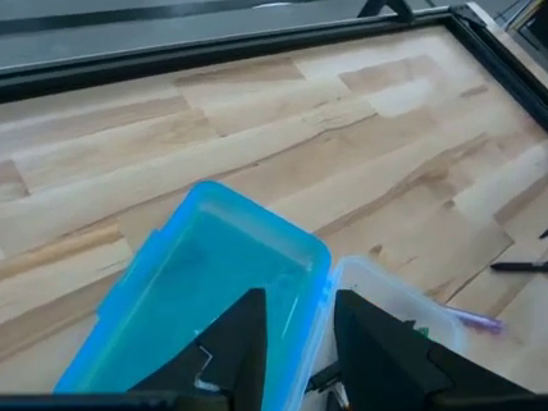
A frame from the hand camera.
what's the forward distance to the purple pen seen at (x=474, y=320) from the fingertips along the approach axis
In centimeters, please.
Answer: roughly 24.7 cm
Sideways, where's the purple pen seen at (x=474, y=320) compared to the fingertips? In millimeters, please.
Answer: right: 190 mm
